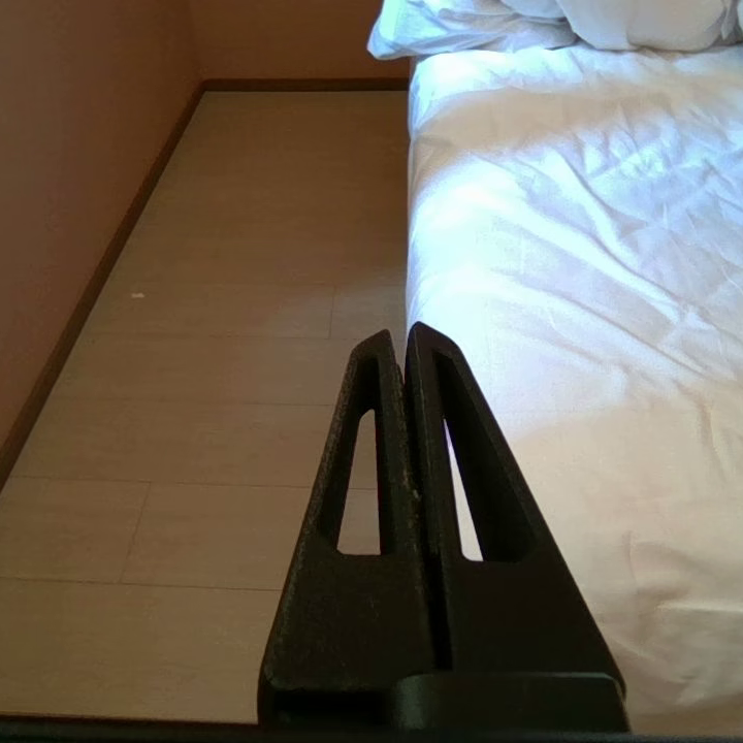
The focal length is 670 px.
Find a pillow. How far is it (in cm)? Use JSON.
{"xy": [503, 29], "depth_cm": 106.1}
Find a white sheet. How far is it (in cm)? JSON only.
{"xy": [714, 302], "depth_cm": 60.2}
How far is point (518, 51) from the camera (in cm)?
107.1
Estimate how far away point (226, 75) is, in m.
2.51
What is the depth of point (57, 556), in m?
1.10
